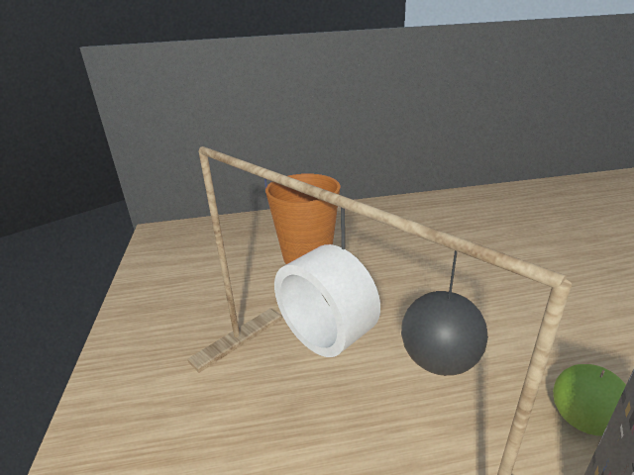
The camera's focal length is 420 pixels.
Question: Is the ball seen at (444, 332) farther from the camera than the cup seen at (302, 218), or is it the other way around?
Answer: The cup.

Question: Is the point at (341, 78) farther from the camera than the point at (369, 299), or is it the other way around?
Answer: The point at (341, 78).

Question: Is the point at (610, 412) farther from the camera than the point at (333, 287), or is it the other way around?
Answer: The point at (610, 412).

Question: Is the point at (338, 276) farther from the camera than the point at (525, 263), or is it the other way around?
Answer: The point at (338, 276).

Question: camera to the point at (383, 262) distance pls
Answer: 849 mm.

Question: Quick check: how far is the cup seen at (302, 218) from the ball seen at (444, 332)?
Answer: 178 mm.

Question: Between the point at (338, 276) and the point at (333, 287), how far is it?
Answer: 13 mm.

